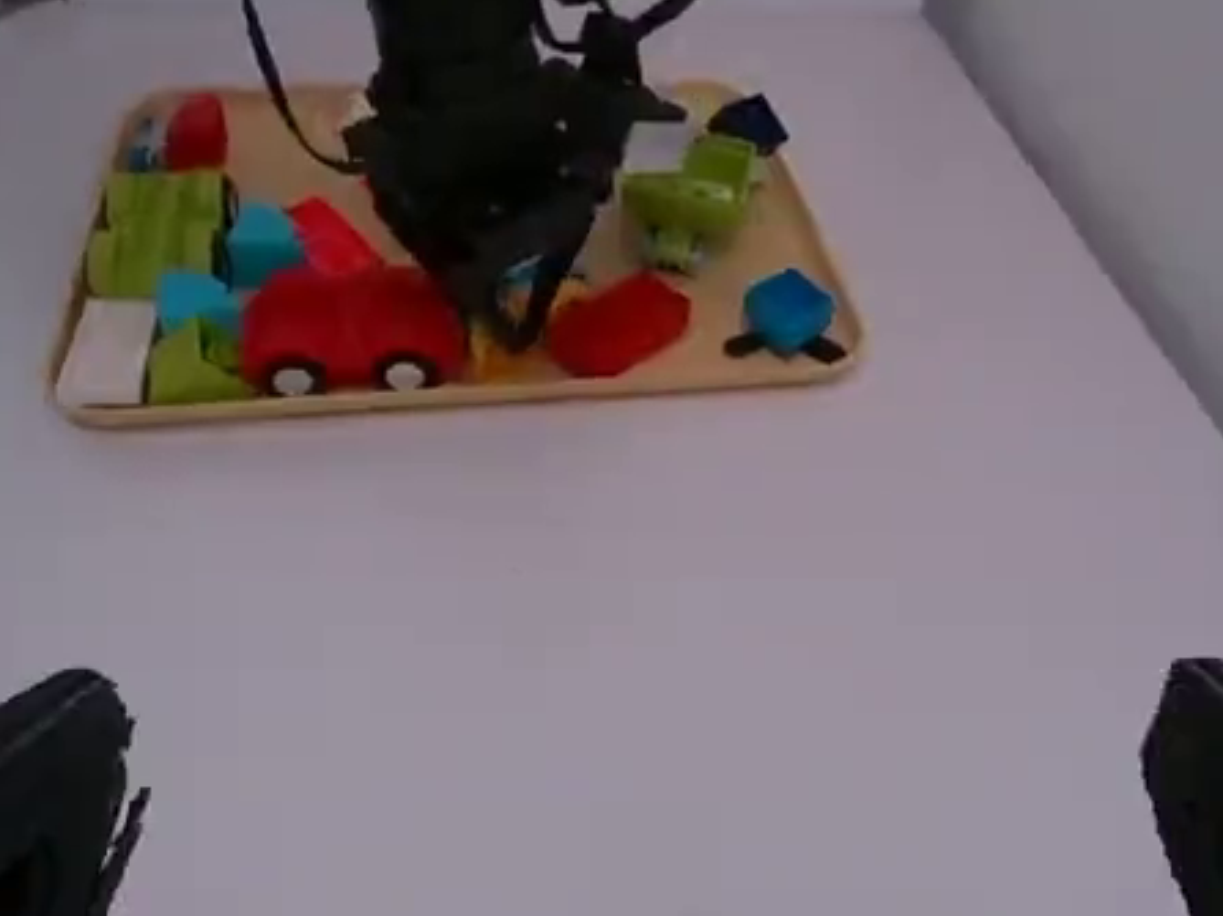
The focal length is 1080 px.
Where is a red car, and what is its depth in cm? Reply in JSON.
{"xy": [368, 330], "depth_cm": 47.3}
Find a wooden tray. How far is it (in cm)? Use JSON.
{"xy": [270, 168], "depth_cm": 60.3}
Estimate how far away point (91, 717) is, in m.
0.089
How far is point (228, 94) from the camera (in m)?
0.648
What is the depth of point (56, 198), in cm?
56.9
